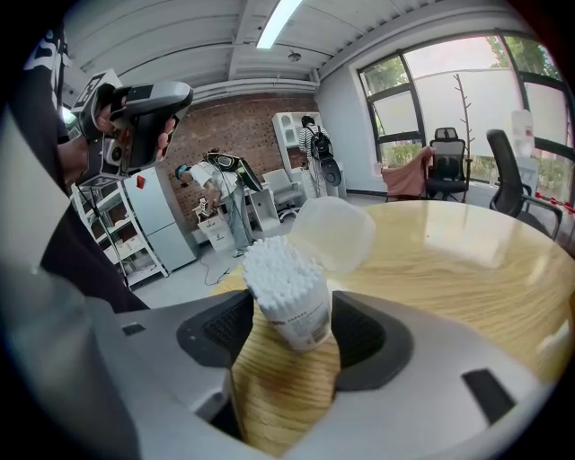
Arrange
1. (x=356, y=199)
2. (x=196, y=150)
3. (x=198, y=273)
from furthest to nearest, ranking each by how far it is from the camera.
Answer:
(x=356, y=199), (x=196, y=150), (x=198, y=273)

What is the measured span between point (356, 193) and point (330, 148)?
1416 millimetres

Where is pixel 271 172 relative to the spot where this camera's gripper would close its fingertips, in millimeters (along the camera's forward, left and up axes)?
(2452, 393, 1108)

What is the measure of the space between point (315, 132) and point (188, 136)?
2.218m

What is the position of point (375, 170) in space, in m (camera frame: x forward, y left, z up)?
(2.383, -1.693, 1.117)

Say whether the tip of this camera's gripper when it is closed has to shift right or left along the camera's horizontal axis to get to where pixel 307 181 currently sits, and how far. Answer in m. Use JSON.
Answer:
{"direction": "right", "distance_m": 0.287}

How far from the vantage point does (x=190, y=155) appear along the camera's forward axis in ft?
6.212

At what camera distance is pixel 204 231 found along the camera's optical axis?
66.34 inches

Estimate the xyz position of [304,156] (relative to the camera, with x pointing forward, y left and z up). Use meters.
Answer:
(2.750, -0.266, 1.492)

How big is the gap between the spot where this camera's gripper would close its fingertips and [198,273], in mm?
2007

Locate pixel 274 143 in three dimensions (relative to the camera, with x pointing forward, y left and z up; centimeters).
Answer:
(251.5, 36.0, 168.5)

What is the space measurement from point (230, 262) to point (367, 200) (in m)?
2.575

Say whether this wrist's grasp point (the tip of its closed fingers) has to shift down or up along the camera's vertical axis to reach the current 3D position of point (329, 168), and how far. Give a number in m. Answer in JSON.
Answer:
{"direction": "up", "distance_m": 0.990}

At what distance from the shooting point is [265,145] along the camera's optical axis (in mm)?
2450

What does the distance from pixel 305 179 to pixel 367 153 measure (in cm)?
143.6

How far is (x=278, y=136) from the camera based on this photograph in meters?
2.363

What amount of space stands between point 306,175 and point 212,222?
169.7 cm

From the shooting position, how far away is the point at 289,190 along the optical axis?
2.595 metres

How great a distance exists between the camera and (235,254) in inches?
68.79

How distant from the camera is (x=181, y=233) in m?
1.661

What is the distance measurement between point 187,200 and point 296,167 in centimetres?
223.8

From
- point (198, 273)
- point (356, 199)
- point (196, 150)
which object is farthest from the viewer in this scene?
point (356, 199)

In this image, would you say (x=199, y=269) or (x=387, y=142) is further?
(x=387, y=142)

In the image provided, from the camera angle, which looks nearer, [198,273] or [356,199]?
[198,273]

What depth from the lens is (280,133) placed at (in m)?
2.272

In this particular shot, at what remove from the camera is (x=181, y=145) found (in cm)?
176.4

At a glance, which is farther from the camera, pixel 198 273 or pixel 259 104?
pixel 259 104
